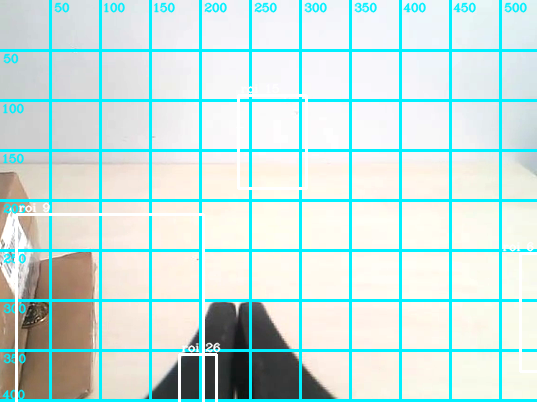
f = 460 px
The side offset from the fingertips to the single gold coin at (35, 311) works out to 16.6 centimetres to the left.
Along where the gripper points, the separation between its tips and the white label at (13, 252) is 22.1 centimetres.
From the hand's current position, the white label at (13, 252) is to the left.
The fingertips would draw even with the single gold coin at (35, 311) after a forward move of 24.1 centimetres.
